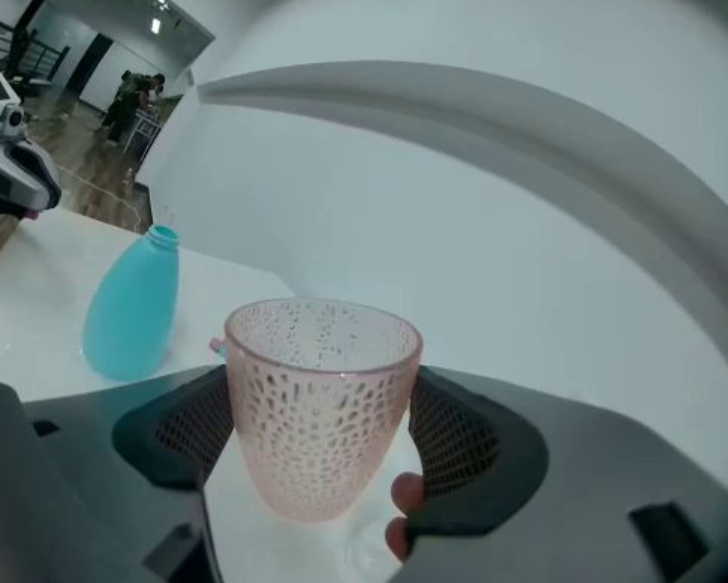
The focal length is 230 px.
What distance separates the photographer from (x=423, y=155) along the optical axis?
1.937 feet

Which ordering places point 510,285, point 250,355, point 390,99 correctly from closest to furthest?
point 250,355
point 510,285
point 390,99

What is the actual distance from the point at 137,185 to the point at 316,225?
3.077 metres

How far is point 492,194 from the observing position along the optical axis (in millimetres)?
508

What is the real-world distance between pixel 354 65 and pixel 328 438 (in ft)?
3.085

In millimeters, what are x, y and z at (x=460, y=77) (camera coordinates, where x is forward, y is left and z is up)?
(415, -273, 520)

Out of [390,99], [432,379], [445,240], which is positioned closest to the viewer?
[432,379]

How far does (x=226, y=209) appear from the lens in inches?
38.36

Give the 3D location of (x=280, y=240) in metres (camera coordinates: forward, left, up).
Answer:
(0.771, 0.301, 0.183)

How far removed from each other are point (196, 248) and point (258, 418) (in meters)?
1.352

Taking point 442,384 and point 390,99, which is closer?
point 442,384

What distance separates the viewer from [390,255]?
59.7 cm

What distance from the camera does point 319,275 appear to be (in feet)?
2.227

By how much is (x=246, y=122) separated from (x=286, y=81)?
17.13 inches

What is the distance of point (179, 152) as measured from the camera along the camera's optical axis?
163.7 cm

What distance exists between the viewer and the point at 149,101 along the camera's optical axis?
83.24 inches

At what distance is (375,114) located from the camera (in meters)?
0.679

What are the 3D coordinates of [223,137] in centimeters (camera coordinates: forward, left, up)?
(118.2, 97.2, 109.0)

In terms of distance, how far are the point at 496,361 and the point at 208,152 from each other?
2009 millimetres

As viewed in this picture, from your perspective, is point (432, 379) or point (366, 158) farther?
point (366, 158)

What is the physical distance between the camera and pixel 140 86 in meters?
1.762

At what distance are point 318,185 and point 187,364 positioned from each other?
0.705m
